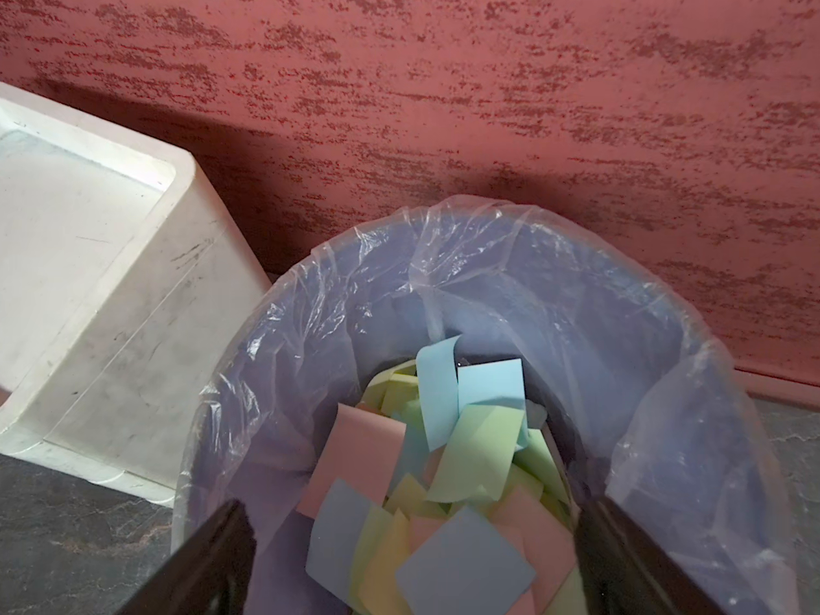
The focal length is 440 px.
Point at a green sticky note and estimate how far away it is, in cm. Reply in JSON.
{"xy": [476, 463], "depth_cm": 29.8}
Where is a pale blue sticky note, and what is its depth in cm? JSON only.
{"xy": [437, 365], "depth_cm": 32.2}
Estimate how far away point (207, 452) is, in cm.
19.8
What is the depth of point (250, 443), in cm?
22.0
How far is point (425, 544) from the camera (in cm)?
25.8
